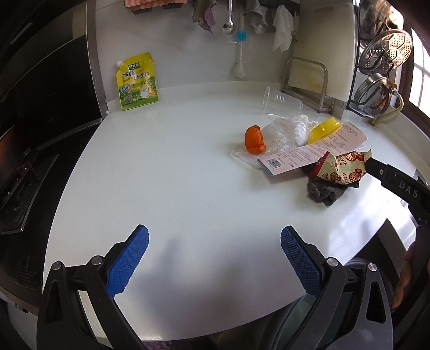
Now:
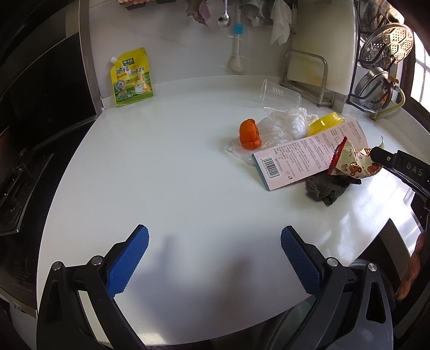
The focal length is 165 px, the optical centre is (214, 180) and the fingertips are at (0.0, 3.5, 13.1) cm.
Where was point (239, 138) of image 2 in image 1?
[245, 143]
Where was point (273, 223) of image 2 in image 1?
[274, 224]
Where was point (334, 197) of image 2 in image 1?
[334, 198]
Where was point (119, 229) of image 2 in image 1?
[123, 230]
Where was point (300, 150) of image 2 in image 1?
[302, 154]
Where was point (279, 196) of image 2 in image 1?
[281, 197]
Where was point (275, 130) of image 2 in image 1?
[278, 136]
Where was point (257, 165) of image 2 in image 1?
[262, 169]
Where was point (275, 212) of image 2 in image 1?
[276, 213]
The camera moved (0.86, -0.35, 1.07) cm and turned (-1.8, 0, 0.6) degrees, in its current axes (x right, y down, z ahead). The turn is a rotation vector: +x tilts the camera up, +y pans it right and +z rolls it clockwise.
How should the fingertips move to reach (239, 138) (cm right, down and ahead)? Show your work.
Match in image 1: (245, 143)
Lens distortion: small
With the camera's turn undone = (245, 143) rotated by (1.8, 0, -0.6) degrees = (245, 137)
Disparity in x = 245 - 239 = 6 px, too small to triangulate
Depth: about 22.8 cm
Right of the camera: about 3.6 cm
Down from the camera: about -5.9 cm
From the fingertips = (right, down, depth) - fingertips = (3.6, -5.9, 22.8) - (0.0, 3.5, 13.1) = (3.6, -9.4, 9.7) cm
Between the fingers? no
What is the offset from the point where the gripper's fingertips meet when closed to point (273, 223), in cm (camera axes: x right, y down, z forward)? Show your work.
Match in image 1: (274, 224)
Lens distortion: small
With the camera's turn undone = (274, 224) rotated by (1.8, 0, -0.6) degrees = (274, 218)
Disparity in y = 218 - 223 = -5 px, too small to triangulate
Depth: about 14.9 cm
Right of the camera: about 5.7 cm
Down from the camera: about 4.2 cm
From the fingertips = (right, down, depth) - fingertips = (5.7, 4.2, 14.9) - (0.0, 3.5, 13.1) = (5.7, 0.7, 1.8) cm
Between the fingers? no
